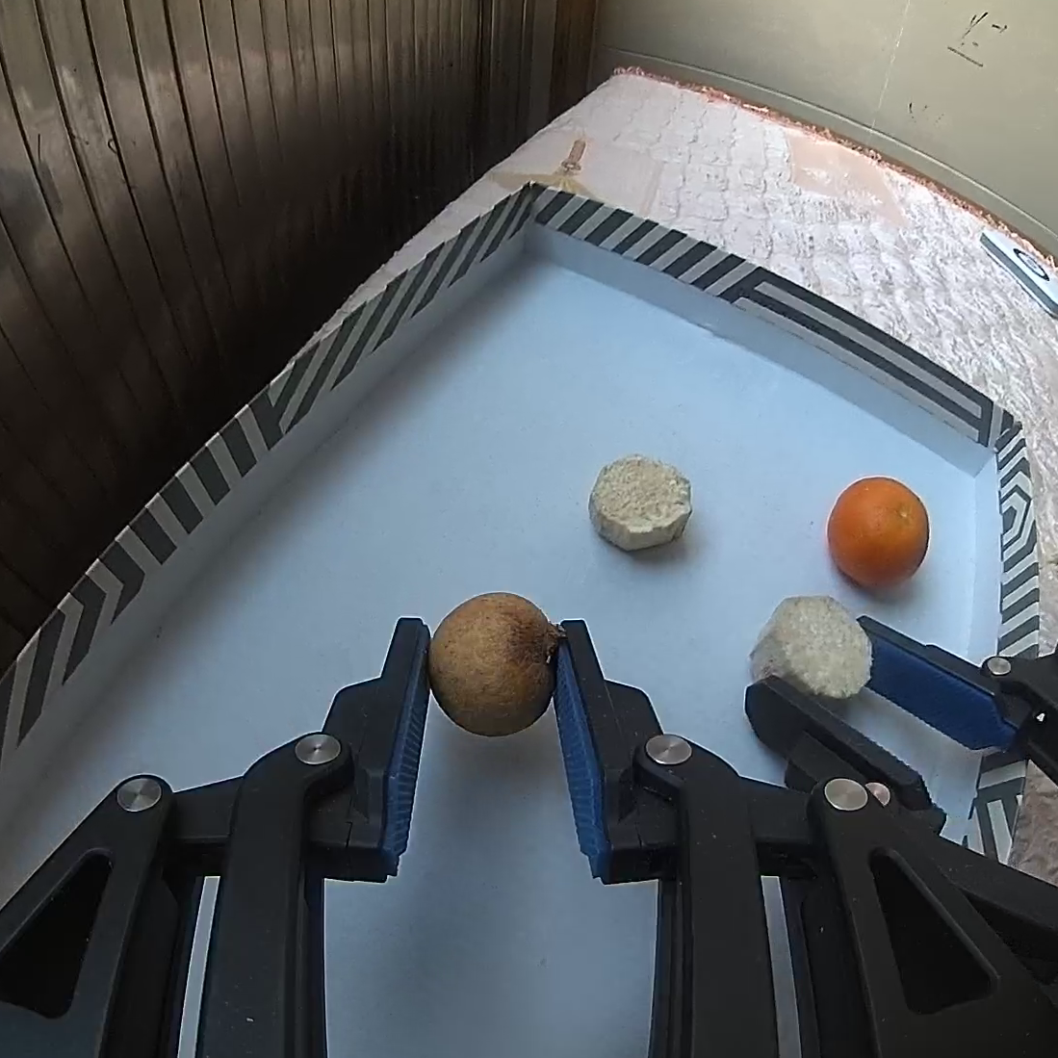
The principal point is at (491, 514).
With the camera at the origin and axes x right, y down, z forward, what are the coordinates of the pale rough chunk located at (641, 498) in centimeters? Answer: [4.2, 0.0, 15.6]
